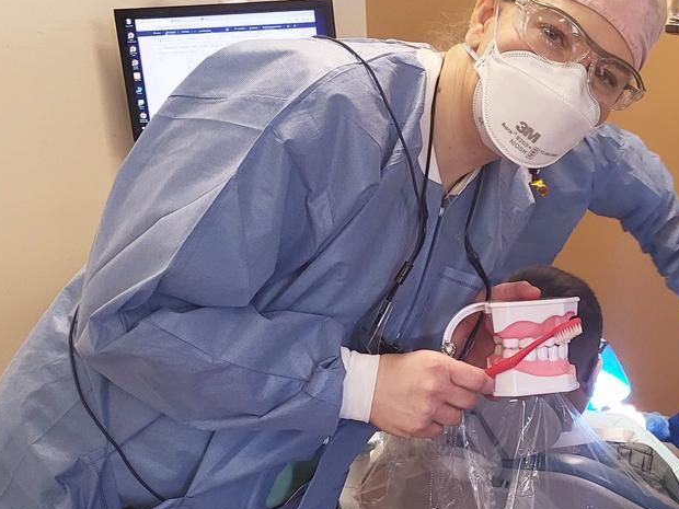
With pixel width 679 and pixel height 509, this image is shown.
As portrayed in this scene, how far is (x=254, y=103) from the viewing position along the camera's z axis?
915 millimetres

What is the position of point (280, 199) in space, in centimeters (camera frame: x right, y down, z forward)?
(-6, -6, 90)

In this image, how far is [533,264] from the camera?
58.7 inches

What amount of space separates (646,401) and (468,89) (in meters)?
1.45

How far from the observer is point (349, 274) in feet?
3.18

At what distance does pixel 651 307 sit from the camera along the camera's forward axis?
209cm

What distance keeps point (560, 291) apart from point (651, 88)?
86 cm

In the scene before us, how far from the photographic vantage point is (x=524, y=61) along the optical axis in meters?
0.93

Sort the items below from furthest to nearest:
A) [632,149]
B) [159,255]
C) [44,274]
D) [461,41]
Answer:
[44,274] > [632,149] > [461,41] > [159,255]

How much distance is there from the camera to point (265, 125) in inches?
35.3

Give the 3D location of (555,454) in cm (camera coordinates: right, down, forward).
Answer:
(30, 27, 113)

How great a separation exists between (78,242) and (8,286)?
0.18 metres

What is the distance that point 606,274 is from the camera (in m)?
2.18

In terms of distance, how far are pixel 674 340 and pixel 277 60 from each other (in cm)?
150

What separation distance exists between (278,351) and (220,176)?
0.64 feet

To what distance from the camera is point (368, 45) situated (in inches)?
40.3

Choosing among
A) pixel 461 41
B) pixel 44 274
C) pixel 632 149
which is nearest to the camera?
pixel 461 41

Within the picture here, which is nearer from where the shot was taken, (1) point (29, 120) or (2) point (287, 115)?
(2) point (287, 115)

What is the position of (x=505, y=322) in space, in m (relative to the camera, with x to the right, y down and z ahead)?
(0.18, 0.07, 0.92)

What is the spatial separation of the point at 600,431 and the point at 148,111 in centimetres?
115

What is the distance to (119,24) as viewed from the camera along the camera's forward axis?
6.01 ft

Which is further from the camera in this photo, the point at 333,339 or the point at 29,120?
the point at 29,120
